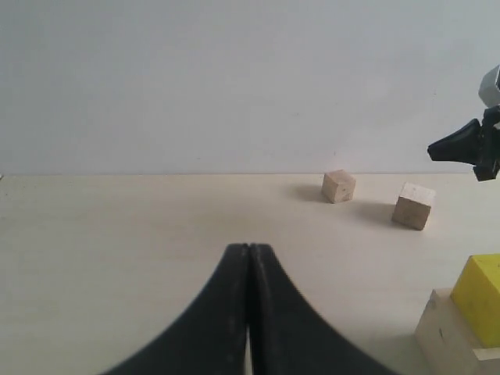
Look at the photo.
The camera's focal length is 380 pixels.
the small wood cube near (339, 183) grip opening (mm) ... 54
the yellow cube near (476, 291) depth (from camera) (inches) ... 14.1
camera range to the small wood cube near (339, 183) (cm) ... 64.4
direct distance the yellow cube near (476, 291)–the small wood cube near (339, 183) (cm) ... 30.5
